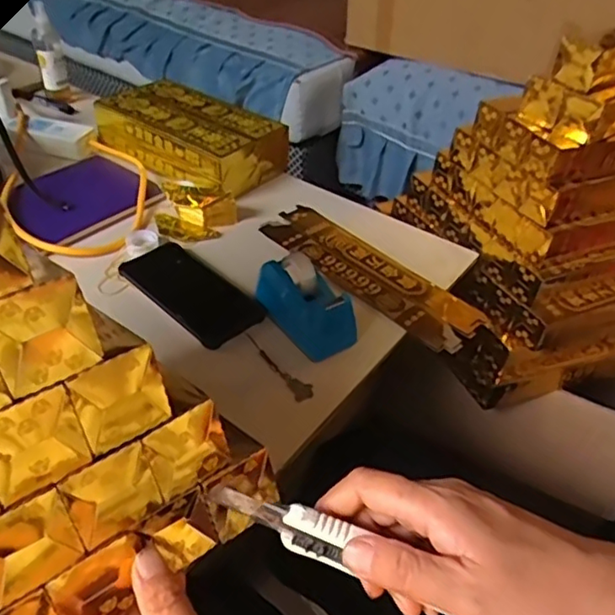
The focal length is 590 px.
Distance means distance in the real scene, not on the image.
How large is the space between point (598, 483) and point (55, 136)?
883 mm

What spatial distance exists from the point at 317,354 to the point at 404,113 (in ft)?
3.310

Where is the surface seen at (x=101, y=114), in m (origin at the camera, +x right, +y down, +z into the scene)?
(-0.298, -0.279, 0.856)

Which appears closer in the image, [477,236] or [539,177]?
[539,177]

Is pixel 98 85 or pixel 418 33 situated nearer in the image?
pixel 418 33

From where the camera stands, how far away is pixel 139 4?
1737mm

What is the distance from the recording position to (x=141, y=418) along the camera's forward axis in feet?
0.957

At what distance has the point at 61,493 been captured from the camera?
27.4 centimetres

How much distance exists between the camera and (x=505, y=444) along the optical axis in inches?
32.65

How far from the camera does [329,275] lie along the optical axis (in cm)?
67.5

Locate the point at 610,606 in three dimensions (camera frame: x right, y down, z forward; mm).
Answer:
(141, 139, 277)

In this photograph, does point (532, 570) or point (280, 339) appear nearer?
point (532, 570)

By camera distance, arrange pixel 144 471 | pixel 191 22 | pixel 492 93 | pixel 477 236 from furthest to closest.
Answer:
1. pixel 191 22
2. pixel 492 93
3. pixel 477 236
4. pixel 144 471

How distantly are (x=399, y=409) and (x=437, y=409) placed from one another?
5.7 cm

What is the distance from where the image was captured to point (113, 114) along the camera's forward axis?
84.1 centimetres

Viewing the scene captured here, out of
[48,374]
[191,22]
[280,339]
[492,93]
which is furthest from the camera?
[191,22]

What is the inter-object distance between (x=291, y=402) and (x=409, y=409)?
1.274 ft

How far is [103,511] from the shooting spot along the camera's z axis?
0.946 feet

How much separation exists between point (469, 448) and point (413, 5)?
1.059m

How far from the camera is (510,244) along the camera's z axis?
70.0 centimetres

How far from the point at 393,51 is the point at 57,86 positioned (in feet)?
2.904

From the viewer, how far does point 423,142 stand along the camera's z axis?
55.87 inches

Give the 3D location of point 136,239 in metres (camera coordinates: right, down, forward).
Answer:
(-0.200, -0.079, 0.693)
